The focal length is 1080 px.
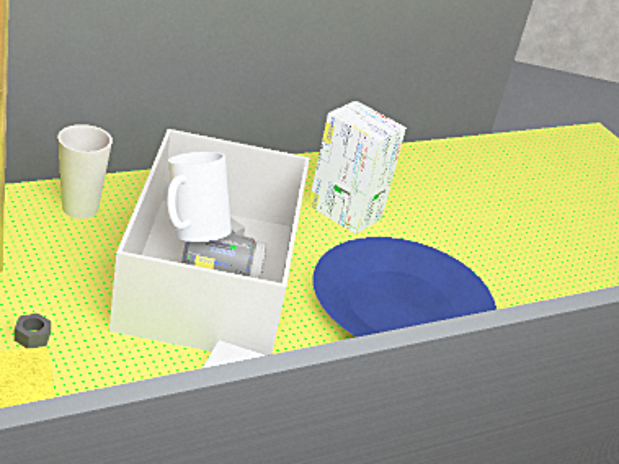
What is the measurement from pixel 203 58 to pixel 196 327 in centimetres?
73.6

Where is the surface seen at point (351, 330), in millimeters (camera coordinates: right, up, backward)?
(54, -125, -1368)

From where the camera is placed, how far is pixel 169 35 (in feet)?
6.062

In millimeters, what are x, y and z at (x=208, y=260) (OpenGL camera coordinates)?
(-130, -37, -1389)

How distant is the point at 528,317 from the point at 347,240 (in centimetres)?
58.3

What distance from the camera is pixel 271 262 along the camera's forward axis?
148.9 cm

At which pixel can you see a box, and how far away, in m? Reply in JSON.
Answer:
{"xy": [356, 165], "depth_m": 1.537}

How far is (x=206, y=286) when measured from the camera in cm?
126.8

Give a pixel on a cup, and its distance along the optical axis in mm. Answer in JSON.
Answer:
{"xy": [82, 169], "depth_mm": 1441}

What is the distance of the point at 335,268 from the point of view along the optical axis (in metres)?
1.483

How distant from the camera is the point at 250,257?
54.87 inches

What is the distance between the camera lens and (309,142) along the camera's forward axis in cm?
213.5

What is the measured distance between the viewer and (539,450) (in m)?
1.111

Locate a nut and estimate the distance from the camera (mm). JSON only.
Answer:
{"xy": [36, 335], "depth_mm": 1263}

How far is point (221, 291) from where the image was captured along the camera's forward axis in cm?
127.0
